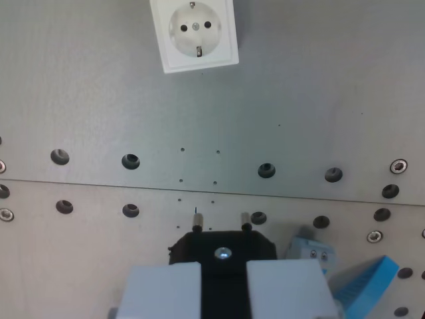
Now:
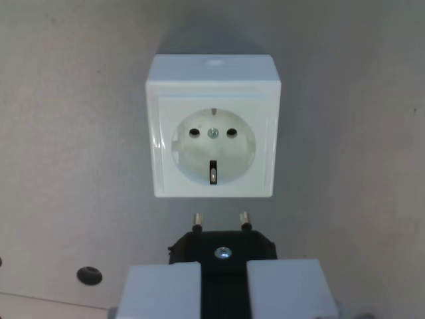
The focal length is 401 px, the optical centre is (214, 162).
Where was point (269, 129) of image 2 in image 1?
[228, 13]
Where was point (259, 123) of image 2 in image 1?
[221, 9]
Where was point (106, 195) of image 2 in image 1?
[134, 95]
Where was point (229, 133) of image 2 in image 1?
[206, 25]
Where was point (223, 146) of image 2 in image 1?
[203, 35]
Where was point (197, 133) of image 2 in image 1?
[186, 29]
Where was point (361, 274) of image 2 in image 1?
[322, 137]
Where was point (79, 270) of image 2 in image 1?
[123, 158]
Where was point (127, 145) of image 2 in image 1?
[144, 55]
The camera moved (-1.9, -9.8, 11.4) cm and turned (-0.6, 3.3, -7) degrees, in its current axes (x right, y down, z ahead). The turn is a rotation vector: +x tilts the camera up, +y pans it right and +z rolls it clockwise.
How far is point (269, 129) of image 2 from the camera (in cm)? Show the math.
Same point in image 1: (228, 13)
Lens distortion: small
With the camera's turn undone = (228, 13) rotated by (0.6, -3.3, 7) degrees = (223, 10)
Disparity in y = 10 − 129 = -119 px
Pixels from centre = 10 − 162 = -152 px
Depth = (focal length × move down − pixels from centre × move ahead) ÷ disparity = (401 × (-9.8) − (-152) × 11.4) ÷ (-119) = (-3929.8 − (-1732.8)) ÷ (-119) = -2197 ÷ (-119) = 18.5 cm
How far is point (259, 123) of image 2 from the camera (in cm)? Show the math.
Same point in image 1: (221, 9)
Lens distortion: small
With the camera's turn undone = (221, 9) rotated by (0.6, -3.3, 7) degrees = (217, 5)
Disparity in y = 5 − 123 = -118 px
Pixels from centre = 5 − 162 = -157 px
Depth = (focal length × move down − pixels from centre × move ahead) ÷ disparity = (401 × (-9.8) − (-157) × 11.4) ÷ (-118) = (-3929.8 − (-1789.8)) ÷ (-118) = -2140 ÷ (-118) = 18.1 cm
